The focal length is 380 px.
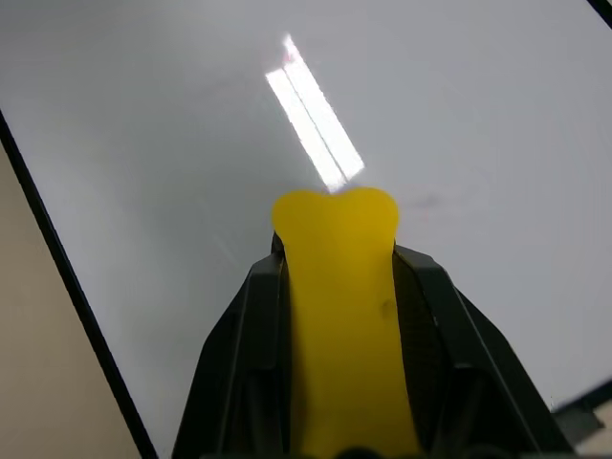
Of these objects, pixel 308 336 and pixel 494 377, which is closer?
pixel 494 377

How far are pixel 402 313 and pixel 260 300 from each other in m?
0.032

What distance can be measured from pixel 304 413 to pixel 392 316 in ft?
0.093

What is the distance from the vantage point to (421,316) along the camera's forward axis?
0.233 ft

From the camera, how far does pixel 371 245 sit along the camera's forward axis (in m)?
0.092

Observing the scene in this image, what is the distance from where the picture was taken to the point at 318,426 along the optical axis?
0.077 m

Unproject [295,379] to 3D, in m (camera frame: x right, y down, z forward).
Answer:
(-0.001, 0.032, 0.080)

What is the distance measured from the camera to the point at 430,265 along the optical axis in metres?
0.080

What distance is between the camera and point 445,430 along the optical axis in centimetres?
6.6

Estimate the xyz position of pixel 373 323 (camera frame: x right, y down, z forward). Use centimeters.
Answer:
(1.6, 2.1, 8.6)

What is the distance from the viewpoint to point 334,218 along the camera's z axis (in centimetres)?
9.4

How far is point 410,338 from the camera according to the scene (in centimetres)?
7.7

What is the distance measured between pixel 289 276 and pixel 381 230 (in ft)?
0.083

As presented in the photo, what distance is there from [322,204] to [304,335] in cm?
3.2

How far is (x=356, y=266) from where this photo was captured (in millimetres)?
91

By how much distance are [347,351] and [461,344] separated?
0.090ft

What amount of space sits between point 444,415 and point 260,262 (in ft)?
0.160

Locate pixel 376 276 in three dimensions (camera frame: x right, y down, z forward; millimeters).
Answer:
(18, 11, 90)

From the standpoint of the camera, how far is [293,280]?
89 millimetres
